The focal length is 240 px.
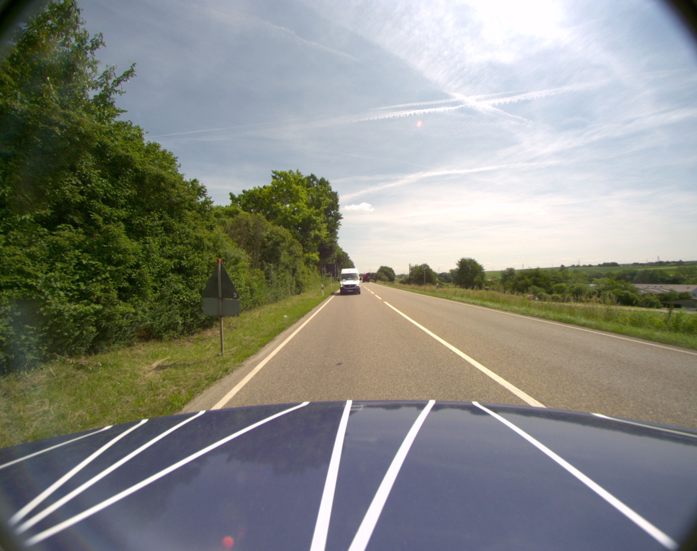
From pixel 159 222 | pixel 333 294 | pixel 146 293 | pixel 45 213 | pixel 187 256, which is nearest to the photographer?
pixel 45 213

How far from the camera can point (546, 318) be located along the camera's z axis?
9.09 meters

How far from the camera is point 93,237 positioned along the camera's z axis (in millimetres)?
5012

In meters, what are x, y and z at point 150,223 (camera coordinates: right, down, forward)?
(-5.45, -1.49, 6.70)

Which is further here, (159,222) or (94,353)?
(159,222)

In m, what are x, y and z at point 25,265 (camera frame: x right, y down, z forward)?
(-5.30, -0.20, 4.00)

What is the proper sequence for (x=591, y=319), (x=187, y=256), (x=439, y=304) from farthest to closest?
(x=439, y=304) > (x=591, y=319) > (x=187, y=256)

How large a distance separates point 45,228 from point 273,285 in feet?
36.7

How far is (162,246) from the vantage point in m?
7.07

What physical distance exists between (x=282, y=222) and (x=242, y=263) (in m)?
19.3

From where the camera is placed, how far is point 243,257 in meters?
10.9

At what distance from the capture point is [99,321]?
206 inches

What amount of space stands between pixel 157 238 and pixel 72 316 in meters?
3.40

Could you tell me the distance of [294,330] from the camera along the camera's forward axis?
829cm

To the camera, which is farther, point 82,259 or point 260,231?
point 260,231

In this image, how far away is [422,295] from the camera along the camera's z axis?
22.2 metres

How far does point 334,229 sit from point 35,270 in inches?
1674

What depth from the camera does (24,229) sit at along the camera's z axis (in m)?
3.96

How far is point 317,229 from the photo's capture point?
33936 millimetres

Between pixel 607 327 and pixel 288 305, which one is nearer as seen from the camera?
pixel 607 327

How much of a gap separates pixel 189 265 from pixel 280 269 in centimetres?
932

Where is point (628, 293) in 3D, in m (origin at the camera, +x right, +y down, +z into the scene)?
(80.74, 4.30, 71.05)

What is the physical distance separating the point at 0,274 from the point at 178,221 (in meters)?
4.62
